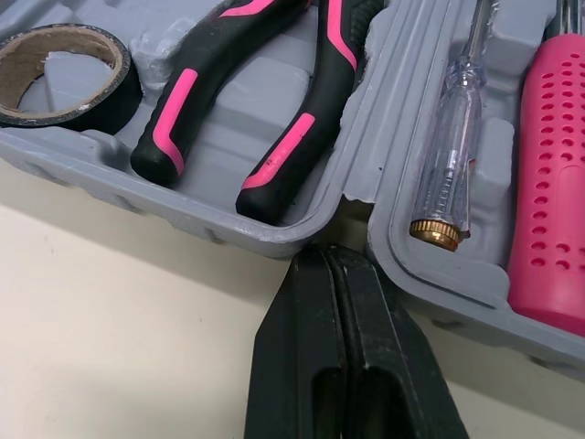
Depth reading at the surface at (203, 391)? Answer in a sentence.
The surface at (203, 391) is at a depth of 8.7 centimetres.
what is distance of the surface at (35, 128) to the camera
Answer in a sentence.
From the viewpoint of this photo, the surface at (35, 128) is 9.5 centimetres away.
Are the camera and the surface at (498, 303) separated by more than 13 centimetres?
no
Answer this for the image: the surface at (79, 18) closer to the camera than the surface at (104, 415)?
no
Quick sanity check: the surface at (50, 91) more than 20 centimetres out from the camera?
no
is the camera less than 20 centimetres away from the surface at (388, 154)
yes
